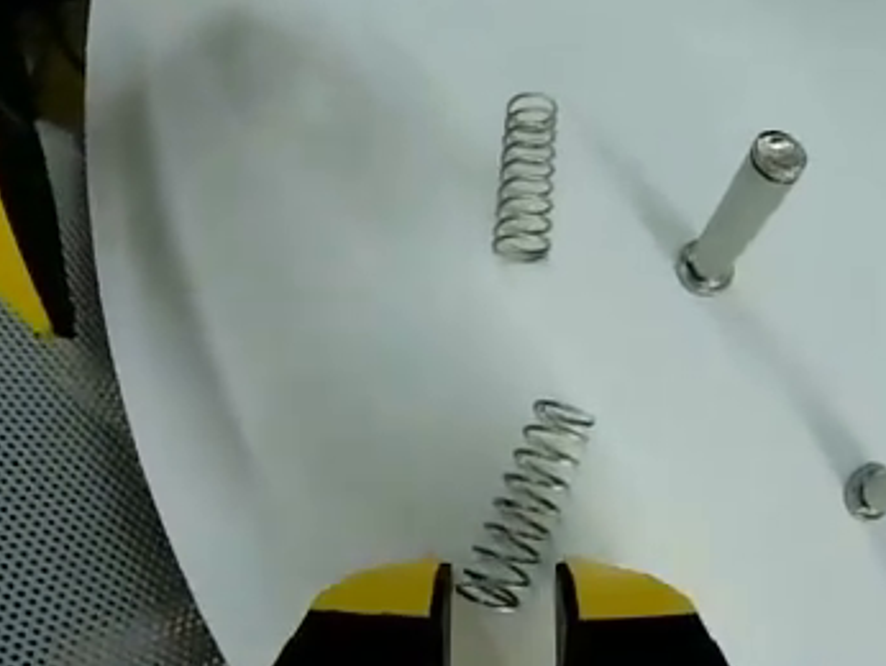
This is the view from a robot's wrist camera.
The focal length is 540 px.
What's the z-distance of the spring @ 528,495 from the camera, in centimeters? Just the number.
13.1
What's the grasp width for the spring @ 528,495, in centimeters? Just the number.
1.7
